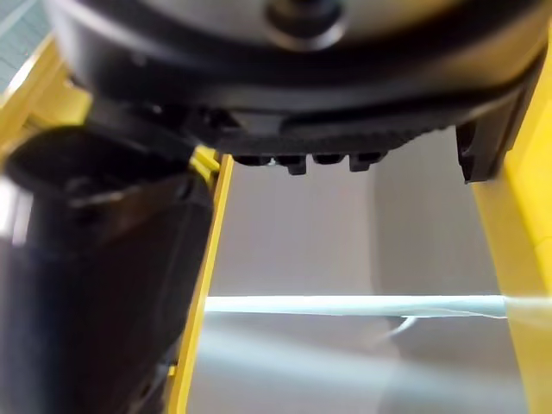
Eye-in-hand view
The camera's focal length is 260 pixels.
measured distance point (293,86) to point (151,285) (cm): 5.3
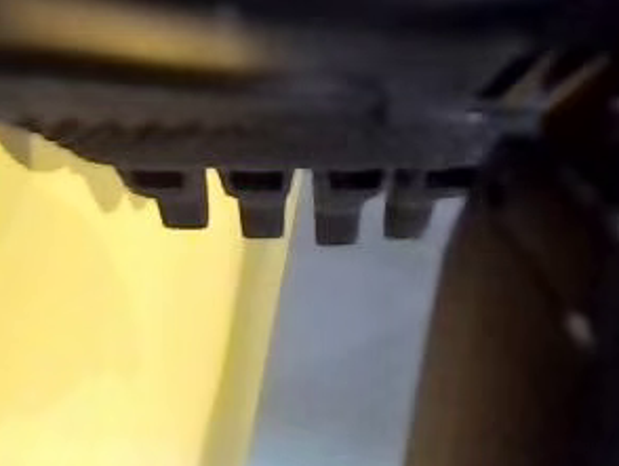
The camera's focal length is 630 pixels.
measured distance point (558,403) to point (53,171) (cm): 13.0
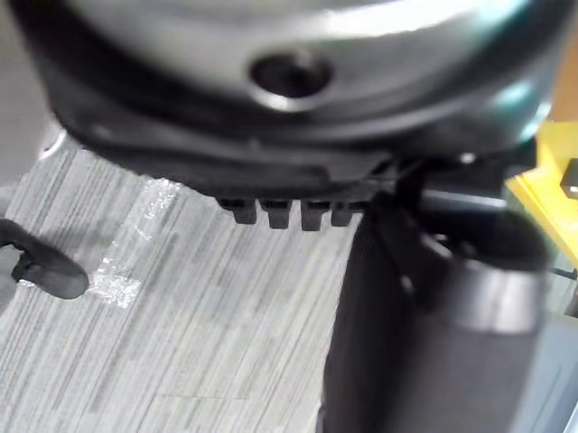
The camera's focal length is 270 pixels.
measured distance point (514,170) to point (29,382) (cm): 86.0
